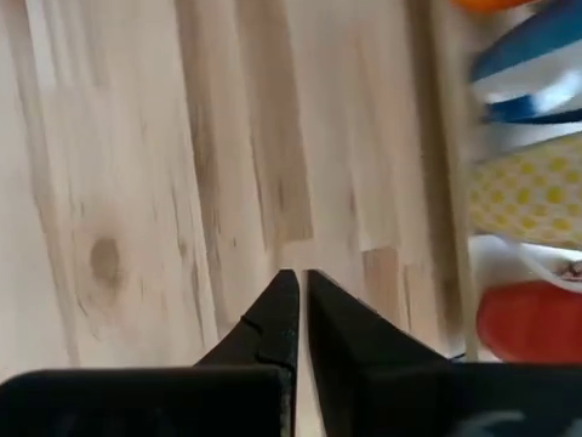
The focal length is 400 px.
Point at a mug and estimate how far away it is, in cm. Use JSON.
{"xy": [558, 194], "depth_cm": 24.7}
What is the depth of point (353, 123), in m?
0.328
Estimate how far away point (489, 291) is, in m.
0.328
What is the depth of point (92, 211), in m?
0.243
